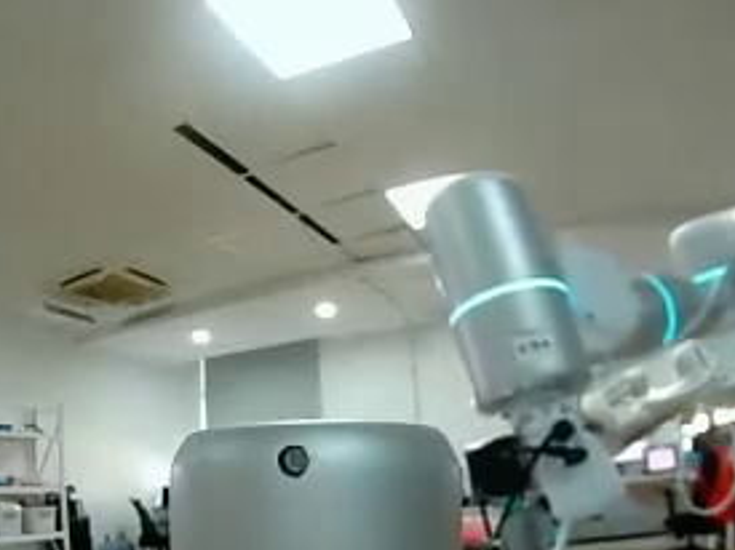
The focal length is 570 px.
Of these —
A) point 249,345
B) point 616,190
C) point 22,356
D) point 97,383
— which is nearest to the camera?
point 616,190

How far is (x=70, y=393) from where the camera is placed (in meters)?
4.84

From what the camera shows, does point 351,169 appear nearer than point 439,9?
No

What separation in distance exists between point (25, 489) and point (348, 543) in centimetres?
498.8

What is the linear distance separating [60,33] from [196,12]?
1.802 feet

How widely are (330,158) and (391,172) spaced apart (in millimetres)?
386

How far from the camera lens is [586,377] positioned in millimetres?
404

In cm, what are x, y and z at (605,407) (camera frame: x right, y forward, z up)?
(76.3, 165.7, -38.9)

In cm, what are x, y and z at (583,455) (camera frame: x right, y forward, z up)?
(15.1, 35.5, -11.7)

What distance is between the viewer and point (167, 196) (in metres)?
3.19

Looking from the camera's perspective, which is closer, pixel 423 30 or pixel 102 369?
pixel 423 30

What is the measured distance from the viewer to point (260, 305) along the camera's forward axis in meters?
4.89

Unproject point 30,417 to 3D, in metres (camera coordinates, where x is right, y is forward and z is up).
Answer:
(-3.070, 4.387, -1.171)

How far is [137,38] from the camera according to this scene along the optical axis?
2.02m

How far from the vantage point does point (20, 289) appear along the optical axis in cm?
404.0

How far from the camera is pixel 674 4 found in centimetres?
193.8

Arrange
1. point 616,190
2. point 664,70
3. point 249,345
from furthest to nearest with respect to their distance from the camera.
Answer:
point 249,345 → point 616,190 → point 664,70

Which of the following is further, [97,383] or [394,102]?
[97,383]

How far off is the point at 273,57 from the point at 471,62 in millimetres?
864

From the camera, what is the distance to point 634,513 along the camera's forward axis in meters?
1.75

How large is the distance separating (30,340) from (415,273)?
358.7 centimetres

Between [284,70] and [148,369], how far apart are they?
434.3cm

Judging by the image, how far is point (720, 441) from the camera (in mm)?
3733
